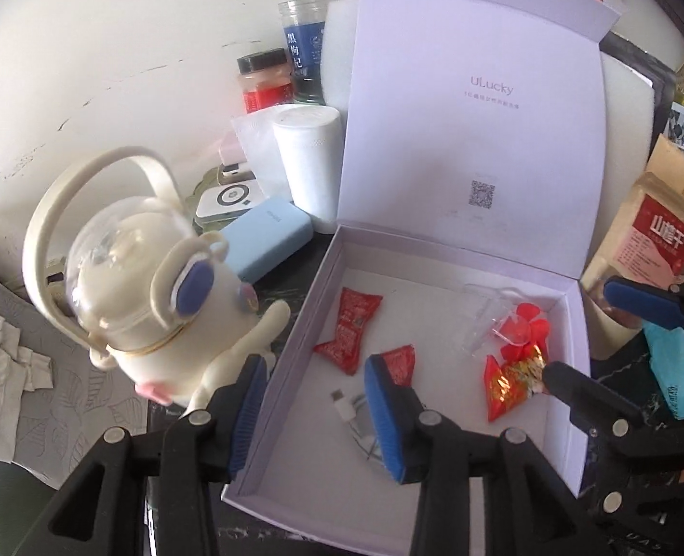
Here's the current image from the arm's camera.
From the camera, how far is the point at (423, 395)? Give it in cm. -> Around 20.3 centimeters.
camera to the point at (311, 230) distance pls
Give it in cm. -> Around 28.7 centimeters.
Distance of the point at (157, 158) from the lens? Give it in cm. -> Around 10.8 centimeters.
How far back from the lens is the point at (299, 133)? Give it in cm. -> Around 21.2 centimeters.
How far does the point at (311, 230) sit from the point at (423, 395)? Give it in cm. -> Around 18.3 centimeters.
